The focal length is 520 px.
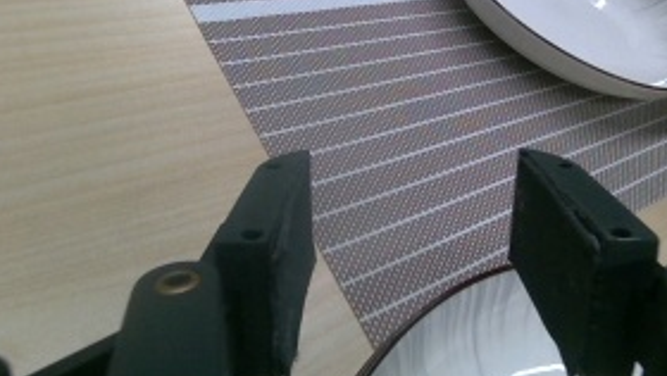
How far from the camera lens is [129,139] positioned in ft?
0.592

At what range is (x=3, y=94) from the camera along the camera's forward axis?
0.579 ft

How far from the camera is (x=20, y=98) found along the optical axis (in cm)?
17.7

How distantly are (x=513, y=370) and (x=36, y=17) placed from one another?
0.209m

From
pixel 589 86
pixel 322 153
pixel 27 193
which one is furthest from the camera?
pixel 589 86

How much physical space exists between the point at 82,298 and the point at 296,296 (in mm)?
88

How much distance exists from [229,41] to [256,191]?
14.8 cm

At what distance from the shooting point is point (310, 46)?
0.231 m

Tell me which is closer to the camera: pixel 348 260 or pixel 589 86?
pixel 348 260

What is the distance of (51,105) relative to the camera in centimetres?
17.9

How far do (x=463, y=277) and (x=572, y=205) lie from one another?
113 millimetres

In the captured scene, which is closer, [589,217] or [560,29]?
[589,217]

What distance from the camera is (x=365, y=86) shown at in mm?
227

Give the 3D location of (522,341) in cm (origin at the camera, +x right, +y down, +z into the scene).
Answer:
(5.7, 4.6, 15.4)

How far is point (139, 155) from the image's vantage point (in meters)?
0.178

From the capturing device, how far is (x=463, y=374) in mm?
145

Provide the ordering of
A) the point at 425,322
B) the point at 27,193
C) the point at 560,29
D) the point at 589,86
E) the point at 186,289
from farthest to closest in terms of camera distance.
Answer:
1. the point at 560,29
2. the point at 589,86
3. the point at 27,193
4. the point at 425,322
5. the point at 186,289

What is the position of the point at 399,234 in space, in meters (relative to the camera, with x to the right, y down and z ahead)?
(0.024, 0.017, 0.189)

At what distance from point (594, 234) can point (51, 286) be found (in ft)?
0.460

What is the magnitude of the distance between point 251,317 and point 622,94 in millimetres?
234

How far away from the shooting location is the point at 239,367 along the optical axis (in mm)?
78

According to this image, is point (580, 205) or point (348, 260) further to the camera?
point (348, 260)

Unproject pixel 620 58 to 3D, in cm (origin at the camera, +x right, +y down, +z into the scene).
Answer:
(17.1, -7.7, 29.2)
